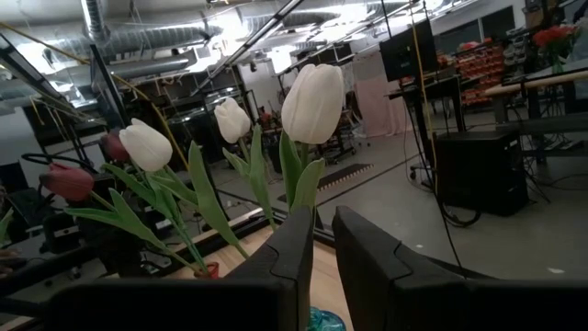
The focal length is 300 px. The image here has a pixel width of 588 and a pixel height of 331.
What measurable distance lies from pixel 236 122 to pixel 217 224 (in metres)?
0.11

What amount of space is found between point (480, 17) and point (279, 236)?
17.834ft

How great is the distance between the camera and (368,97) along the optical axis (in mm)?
5026

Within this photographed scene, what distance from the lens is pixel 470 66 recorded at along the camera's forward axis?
3.47 m

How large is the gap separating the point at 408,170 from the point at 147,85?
4.53 meters

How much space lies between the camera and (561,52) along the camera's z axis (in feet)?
7.65

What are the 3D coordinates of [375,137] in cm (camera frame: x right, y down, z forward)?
(137.7, -52.5, 522.8)

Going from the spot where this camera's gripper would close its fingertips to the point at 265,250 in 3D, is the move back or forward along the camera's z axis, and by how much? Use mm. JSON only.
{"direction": "back", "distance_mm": 39}

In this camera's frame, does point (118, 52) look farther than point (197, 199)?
Yes

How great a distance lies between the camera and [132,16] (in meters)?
3.87

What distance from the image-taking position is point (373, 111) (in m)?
5.07

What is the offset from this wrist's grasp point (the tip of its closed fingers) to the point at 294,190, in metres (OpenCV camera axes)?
(-0.012, -0.003, 0.095)

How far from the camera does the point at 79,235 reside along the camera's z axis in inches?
19.41

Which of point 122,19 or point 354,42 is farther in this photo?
point 354,42

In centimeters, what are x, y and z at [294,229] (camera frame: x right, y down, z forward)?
(-0.1, 1.7, 8.3)

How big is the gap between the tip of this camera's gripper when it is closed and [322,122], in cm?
7.1

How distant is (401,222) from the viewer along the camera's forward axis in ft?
7.52

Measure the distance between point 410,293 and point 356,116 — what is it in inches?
206.86

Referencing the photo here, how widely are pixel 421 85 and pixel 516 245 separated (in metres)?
1.46

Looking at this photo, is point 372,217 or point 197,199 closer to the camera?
point 197,199

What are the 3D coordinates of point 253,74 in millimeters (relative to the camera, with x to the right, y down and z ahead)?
(-802, -1714, 5468)

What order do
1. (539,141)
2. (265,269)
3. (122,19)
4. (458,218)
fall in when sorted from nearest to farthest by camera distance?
(265,269), (458,218), (539,141), (122,19)

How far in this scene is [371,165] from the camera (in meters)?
4.05

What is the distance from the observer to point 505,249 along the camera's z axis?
1.66 metres

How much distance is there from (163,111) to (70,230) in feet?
3.27

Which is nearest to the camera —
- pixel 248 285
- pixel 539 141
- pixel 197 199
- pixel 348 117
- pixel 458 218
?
pixel 248 285

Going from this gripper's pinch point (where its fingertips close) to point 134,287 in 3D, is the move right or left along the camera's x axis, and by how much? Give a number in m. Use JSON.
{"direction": "left", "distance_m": 0.029}
